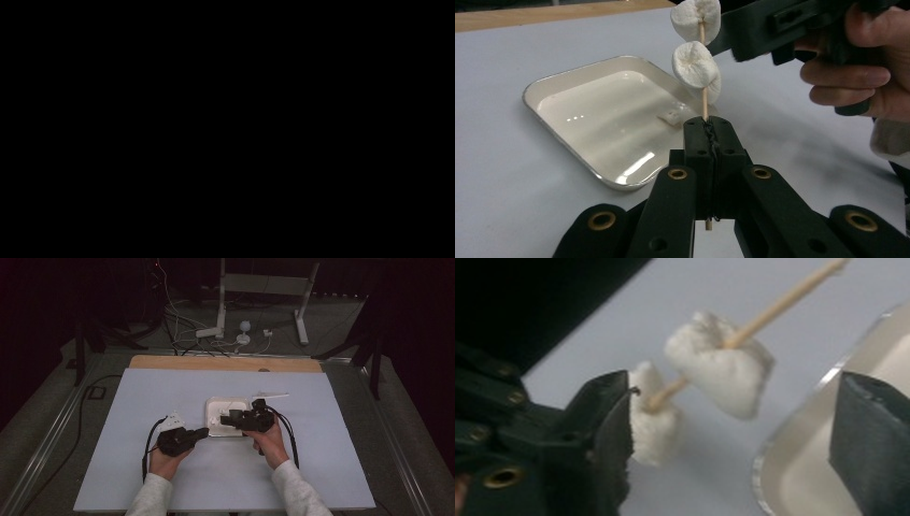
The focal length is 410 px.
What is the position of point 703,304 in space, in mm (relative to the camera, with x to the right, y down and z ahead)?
(19, -75, 367)

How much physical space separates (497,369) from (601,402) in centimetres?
12.6

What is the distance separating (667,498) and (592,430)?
19.0 cm

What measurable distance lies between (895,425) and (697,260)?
14.71 inches

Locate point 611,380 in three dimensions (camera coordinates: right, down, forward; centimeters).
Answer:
(-1.7, -0.2, 9.7)

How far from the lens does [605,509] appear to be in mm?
78

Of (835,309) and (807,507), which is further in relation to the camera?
(835,309)

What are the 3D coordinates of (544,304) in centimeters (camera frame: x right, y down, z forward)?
(-28.3, -17.1, 83.5)

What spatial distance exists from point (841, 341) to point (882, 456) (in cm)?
18.6

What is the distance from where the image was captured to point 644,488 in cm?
26.8

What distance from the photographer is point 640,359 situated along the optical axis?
0.364 metres

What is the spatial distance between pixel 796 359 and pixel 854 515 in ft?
0.363

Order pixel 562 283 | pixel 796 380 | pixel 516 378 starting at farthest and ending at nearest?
pixel 562 283
pixel 796 380
pixel 516 378

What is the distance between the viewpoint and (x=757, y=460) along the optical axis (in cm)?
21.1

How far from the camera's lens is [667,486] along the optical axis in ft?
0.847

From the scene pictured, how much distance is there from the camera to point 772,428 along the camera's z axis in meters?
0.242

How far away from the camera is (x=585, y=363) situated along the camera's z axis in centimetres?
41.8

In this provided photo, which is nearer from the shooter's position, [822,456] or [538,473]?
[538,473]

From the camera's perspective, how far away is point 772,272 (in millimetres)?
339

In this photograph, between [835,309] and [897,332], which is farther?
[835,309]

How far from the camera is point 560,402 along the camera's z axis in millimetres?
395

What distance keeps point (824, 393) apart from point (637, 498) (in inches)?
5.34

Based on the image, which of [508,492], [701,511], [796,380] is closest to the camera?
[508,492]
